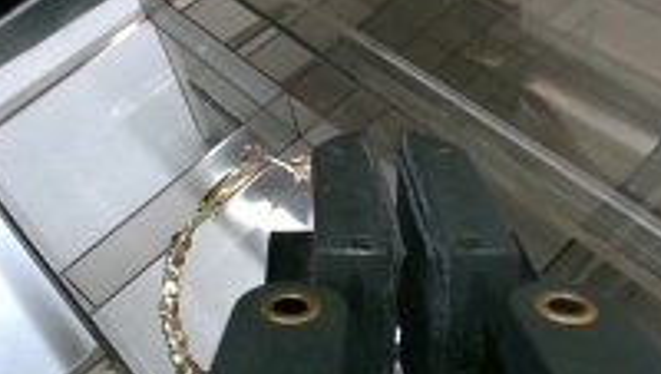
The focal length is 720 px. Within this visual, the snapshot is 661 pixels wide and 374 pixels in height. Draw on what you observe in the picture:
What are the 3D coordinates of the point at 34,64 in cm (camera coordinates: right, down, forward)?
(-8.5, -3.5, 20.3)

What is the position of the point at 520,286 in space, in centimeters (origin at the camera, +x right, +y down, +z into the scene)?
(2.0, 1.0, 7.6)

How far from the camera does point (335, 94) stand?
0.525 feet

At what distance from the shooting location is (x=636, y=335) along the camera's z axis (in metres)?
0.07

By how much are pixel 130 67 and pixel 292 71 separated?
0.17 meters

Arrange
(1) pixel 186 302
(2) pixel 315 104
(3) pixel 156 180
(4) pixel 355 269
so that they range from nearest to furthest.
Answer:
(4) pixel 355 269, (2) pixel 315 104, (1) pixel 186 302, (3) pixel 156 180

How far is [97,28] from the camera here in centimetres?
21.1

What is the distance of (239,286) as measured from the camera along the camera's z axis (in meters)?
0.24

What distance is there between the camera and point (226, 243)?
25.2cm

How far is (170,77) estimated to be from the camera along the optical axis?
30.6 cm

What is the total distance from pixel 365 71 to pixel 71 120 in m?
0.19

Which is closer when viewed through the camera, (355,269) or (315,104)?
(355,269)

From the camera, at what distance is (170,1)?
201mm

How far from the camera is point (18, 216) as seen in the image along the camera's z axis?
0.492 ft

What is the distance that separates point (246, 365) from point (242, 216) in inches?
7.67

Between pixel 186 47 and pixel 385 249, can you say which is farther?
pixel 186 47

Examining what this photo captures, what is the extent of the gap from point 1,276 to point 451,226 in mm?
222
